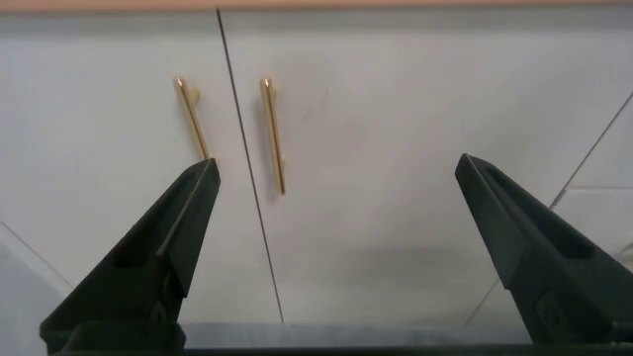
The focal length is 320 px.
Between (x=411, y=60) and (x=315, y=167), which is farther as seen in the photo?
(x=315, y=167)

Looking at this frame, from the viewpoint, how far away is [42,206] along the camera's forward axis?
442mm

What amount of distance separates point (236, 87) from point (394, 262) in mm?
370

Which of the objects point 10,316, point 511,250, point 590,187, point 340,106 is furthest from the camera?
point 10,316

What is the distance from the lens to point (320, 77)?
297 mm

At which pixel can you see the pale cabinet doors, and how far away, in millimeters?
[397,198], 413 millimeters

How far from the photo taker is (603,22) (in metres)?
0.256

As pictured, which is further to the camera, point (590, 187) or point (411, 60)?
point (590, 187)

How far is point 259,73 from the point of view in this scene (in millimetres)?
295

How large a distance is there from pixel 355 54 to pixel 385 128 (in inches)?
3.41

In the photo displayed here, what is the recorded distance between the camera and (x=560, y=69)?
28.5cm

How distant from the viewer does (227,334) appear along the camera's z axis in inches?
32.13

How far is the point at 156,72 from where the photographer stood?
0.973 feet

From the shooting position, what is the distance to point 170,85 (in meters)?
0.305

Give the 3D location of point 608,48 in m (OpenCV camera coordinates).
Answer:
(0.252, -0.113, 0.272)

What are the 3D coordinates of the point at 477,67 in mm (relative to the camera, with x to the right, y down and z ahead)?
(144, -101, 285)

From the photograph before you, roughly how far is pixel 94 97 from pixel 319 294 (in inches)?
18.89

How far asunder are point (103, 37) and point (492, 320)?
82.3 centimetres
